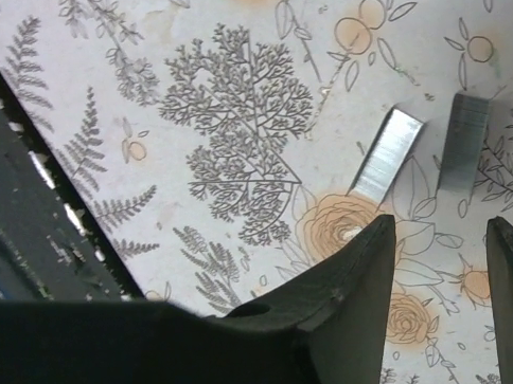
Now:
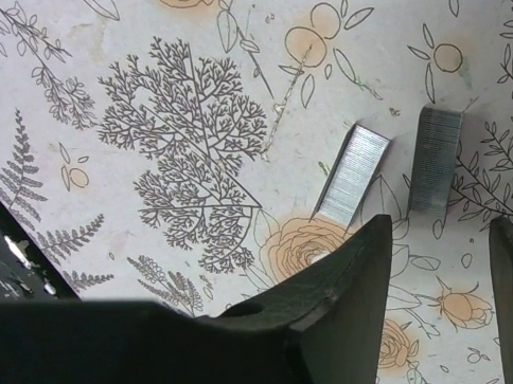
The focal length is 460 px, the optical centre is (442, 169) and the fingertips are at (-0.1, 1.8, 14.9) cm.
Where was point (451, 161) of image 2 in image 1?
[479, 145]
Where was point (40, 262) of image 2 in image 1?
[94, 230]
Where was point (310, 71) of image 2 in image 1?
[355, 58]
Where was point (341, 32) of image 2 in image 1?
[386, 23]
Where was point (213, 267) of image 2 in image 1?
[252, 239]
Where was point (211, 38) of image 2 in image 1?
[269, 26]
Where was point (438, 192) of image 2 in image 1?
[465, 173]
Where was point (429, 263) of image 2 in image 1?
[453, 241]
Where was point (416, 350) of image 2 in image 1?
[435, 327]
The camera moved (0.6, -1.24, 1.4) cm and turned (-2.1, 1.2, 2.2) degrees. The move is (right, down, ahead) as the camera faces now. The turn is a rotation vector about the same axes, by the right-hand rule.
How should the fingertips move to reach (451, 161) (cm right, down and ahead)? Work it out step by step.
Same point in image 1: (479, 145)
Lens distortion: small
Corrected for the turn = (479, 145) rotated by (2.1, -1.2, -2.2) degrees = (468, 127)
Disparity in y = 127 - 161 = -34 px
Pixels from centre = 127 - 169 = -42 px
Depth = (focal length × move down - pixels from centre × move ahead) / disparity = (460 × (-1.24) - (-42) × 1.4) / (-34) = (-570.4 - (-58.8)) / (-34) = -511.6 / (-34) = 15.0 cm
Right of the camera = (x - centre x) × depth / focal length = (451 - 442) × 15.0 / 460 = 0.3 cm
Down from the camera = (y - centre y) × depth / focal length = (161 - 169) × 15.0 / 460 = -0.3 cm
From the fingertips = (right, down, depth) - fingertips = (0.3, -0.3, 15.0) - (-0.1, 1.8, 14.9) = (0.4, -2.1, 0.1) cm
Between the fingers? no
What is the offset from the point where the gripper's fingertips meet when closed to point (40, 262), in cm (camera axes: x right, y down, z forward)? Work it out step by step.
Same point in image 1: (94, 230)
Lens distortion: small
Corrected for the turn = (94, 230) rotated by (2.1, -1.2, -2.2) degrees = (83, 227)
Disparity in x = 83 - 40 = 43 px
Pixels from centre = 83 - 442 = -359 px
Depth = (focal length × move right - pixels from centre × move ahead) / disparity = (460 × 0.6 - (-359) × 1.4) / 43 = (276 - (-502.6)) / 43 = 778.6 / 43 = 18.1 cm
Right of the camera ≈ -16.0 cm
Down from the camera ≈ 3.7 cm
From the fingertips = (right, down, depth) - fingertips = (-16.0, 3.7, 18.1) - (-0.1, 1.8, 14.9) = (-15.9, 1.9, 3.2) cm
Between the fingers? no
